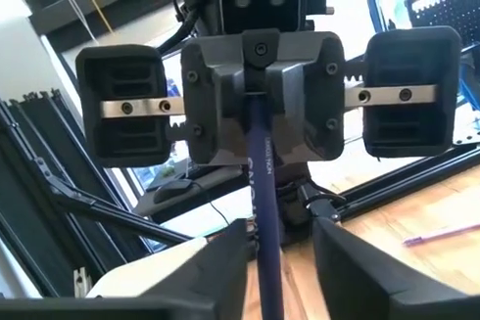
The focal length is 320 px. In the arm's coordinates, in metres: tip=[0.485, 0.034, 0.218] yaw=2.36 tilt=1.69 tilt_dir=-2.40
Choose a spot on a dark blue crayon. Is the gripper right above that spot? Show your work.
Dark blue crayon: pixel (265, 225)
Where the gripper would land: below the picture
Error right in the picture: about -0.006 m
Error up in the picture: about 0.008 m
Picture right, in the arm's axes = (cos(yaw), sin(yaw)) = (cos(2.36), sin(2.36)) = (-0.710, 0.704)
Picture up, in the arm's axes = (-sin(yaw), cos(yaw)) = (-0.704, -0.710)
Move = error right * picture right + error up * picture up = -0.006 * (-0.710, 0.704) + 0.008 * (-0.704, -0.710) = (-0.001, -0.010) m
Goal = tip + move = (0.485, 0.034) + (-0.001, -0.010) = (0.484, 0.024) m
Length of the move = sqrt((-0.001)^2 + (-0.010)^2) = 0.010 m
Lined up (within 0.02 m)? 0.010 < 0.02, so yes
